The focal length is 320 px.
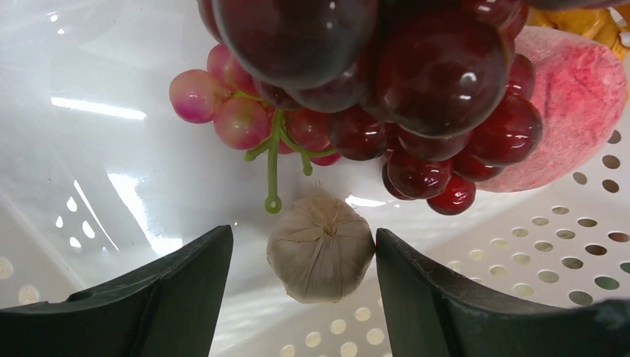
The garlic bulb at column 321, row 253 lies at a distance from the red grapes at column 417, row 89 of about four inches.
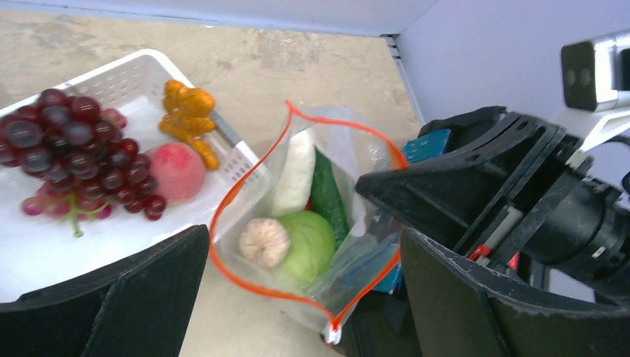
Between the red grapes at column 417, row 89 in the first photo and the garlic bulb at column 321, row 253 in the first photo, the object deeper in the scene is the garlic bulb.
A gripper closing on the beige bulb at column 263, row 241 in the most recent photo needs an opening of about two inches.
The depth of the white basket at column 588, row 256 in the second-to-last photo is six inches.
